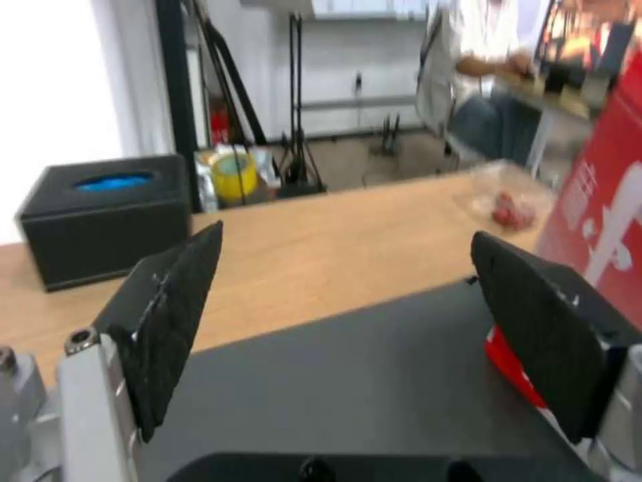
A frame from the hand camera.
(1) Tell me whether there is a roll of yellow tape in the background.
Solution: Yes, there is.
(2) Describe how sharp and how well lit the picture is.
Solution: The picture is brightly lit with a washed-out white area at the upper left, and the background is blurry while the gripper fingers are sharper.
(3) I want to know how far the black tissue box @ (103, 217) is from point (82, 308). [inches]
Solution: Approx. 3.8 inches
(4) Work out how far the black tissue box @ (103, 217) is from the camera's viewpoint. [inches]
Solution: Approx. 17.2 inches
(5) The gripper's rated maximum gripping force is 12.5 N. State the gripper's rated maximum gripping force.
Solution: The gripper's rated maximum gripping force is 12.5 N.
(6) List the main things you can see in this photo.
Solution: In view are two black gripper fingers, a black tissue box, a red bag or package, a wooden table with a dark grey mat, a clear container with something red in it, a yellow roll of tape, black stands and a person seated at a desk.
